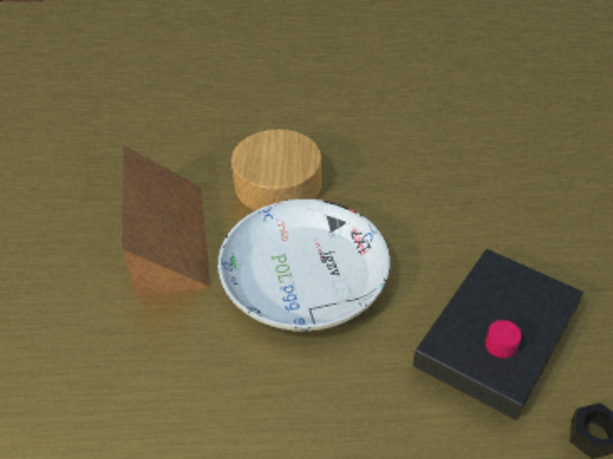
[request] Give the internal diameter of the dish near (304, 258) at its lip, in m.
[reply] about 0.082 metres
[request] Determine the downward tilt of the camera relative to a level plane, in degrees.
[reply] about 46°
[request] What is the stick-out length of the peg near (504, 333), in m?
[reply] about 0.009 metres
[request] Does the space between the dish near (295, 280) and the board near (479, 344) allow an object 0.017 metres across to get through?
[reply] yes
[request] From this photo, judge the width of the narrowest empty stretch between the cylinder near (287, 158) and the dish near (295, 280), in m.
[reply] about 0.004 metres
